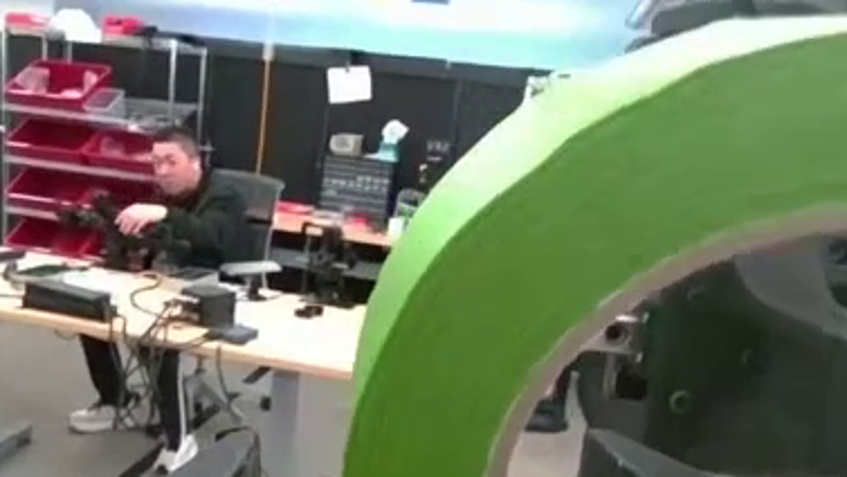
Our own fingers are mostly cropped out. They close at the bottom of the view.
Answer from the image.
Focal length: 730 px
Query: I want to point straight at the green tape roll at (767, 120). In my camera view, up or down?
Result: up
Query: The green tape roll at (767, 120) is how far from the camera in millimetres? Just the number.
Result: 77
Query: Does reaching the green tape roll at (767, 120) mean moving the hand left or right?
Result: right
